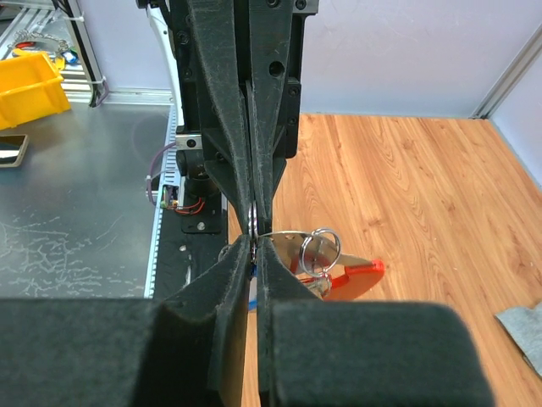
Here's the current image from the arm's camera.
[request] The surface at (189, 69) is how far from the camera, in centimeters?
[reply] 18 centimeters.
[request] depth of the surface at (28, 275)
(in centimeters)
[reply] Close to 50 centimeters.
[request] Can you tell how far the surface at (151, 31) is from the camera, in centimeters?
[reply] Looks like 68 centimeters.
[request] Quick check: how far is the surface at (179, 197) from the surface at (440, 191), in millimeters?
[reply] roughly 549 millimeters
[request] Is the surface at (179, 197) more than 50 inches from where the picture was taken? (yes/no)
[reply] no
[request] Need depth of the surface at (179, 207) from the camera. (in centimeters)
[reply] Roughly 60 centimeters from the viewpoint.
